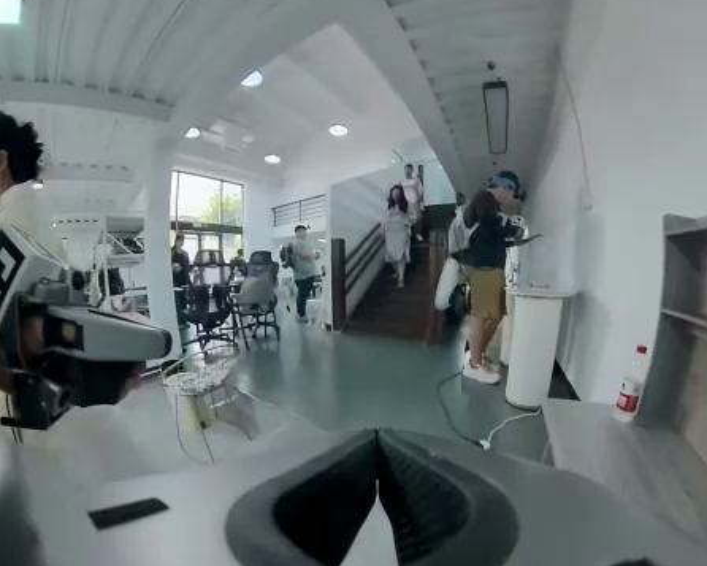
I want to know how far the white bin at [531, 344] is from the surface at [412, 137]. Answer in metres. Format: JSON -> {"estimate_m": 6.17}
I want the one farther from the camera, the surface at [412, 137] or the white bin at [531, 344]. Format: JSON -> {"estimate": "surface at [412, 137]"}
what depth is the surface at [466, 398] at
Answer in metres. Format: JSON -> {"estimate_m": 1.35}
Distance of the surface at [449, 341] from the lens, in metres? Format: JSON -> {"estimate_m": 2.62}
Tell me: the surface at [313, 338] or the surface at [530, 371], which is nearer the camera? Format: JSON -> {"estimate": "surface at [530, 371]"}
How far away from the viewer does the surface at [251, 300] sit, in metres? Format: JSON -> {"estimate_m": 2.54}
